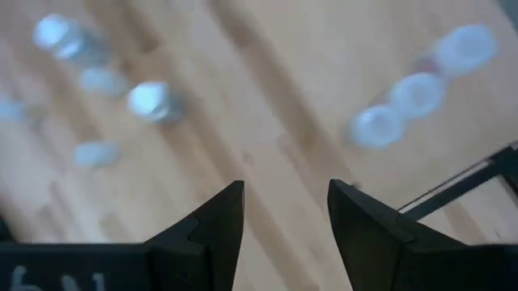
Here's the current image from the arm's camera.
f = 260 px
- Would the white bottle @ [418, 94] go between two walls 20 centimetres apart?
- Yes.
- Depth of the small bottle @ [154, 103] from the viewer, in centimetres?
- Measured from the camera, the small bottle @ [154, 103] is 34.1 centimetres away.
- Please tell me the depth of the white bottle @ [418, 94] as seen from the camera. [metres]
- Seen from the camera, the white bottle @ [418, 94] lies at a depth of 0.383 metres.
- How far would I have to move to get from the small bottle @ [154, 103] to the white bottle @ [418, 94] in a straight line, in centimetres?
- The direct distance between the small bottle @ [154, 103] and the white bottle @ [418, 94] works out to 37.3 centimetres.
